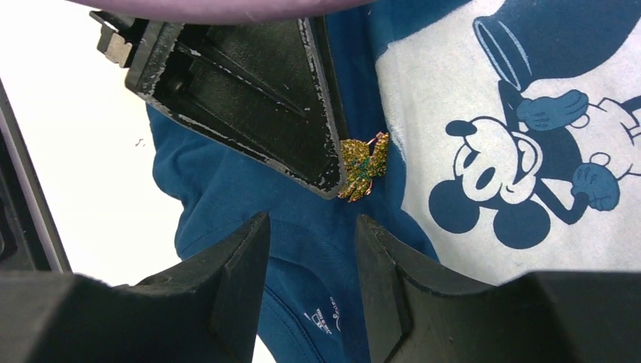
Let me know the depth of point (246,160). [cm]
20.8 cm

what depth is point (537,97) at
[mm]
169 mm

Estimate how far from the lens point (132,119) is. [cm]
25.4 cm

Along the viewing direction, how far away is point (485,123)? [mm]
177 mm

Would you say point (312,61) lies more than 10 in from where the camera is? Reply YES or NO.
NO

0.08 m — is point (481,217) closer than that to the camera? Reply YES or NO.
NO

